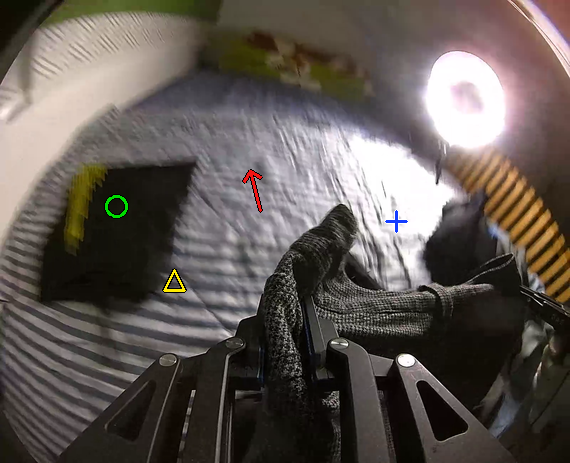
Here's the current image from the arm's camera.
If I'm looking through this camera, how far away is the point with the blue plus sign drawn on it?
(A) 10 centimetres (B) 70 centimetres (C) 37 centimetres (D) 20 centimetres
(C)

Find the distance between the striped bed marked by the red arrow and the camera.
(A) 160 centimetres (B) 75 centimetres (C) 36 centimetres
(C)

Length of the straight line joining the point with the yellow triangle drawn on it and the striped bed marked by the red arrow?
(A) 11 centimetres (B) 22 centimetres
(B)

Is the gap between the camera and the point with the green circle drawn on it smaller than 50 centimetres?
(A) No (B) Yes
(B)

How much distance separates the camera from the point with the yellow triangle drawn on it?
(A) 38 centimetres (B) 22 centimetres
(B)

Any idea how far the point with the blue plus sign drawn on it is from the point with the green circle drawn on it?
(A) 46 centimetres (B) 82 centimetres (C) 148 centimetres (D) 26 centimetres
(A)

